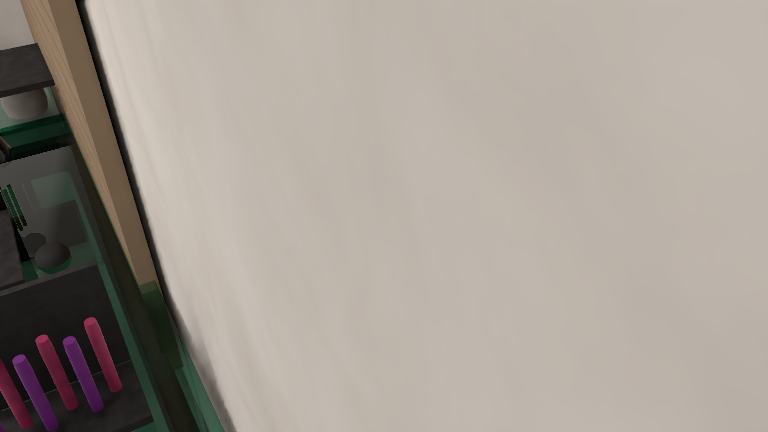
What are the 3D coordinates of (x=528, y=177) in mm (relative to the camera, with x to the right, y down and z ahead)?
(67, -18, 319)

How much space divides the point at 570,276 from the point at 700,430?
8.2cm

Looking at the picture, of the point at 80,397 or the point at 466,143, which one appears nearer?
the point at 466,143

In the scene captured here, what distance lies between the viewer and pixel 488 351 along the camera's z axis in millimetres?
411

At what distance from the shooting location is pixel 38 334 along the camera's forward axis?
174.0 cm

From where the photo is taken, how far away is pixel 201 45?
2.606 ft

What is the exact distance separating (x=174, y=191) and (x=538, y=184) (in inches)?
46.58

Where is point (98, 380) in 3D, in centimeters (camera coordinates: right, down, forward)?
(-78.4, 45.2, 189.8)

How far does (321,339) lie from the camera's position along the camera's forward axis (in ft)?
2.44

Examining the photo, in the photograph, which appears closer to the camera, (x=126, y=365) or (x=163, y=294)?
(x=126, y=365)

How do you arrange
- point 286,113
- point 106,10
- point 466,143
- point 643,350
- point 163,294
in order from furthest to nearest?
point 163,294
point 106,10
point 286,113
point 466,143
point 643,350

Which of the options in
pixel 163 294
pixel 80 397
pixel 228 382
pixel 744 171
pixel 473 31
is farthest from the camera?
pixel 163 294

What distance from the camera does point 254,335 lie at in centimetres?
110.7

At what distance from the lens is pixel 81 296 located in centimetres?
174.6

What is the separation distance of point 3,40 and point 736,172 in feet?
15.67

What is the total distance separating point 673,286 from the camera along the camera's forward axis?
0.855 ft

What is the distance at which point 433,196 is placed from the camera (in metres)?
0.41

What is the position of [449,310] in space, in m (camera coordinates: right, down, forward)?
(0.042, 0.060, 0.440)

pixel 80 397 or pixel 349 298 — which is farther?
pixel 80 397

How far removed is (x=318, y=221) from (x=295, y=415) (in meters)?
0.50

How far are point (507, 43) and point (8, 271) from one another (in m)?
2.40

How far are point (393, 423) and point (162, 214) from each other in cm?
124.8

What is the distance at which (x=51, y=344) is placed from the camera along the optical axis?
1674 mm
